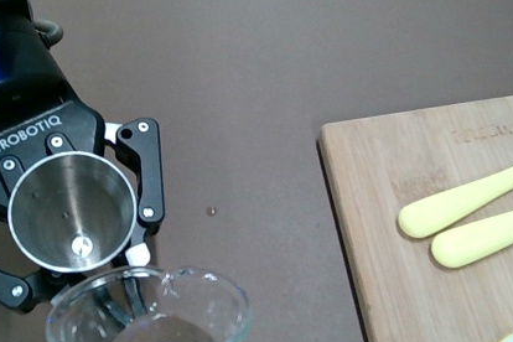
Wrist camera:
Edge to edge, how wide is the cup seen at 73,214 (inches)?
1.8 in
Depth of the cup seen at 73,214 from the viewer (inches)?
7.3 in
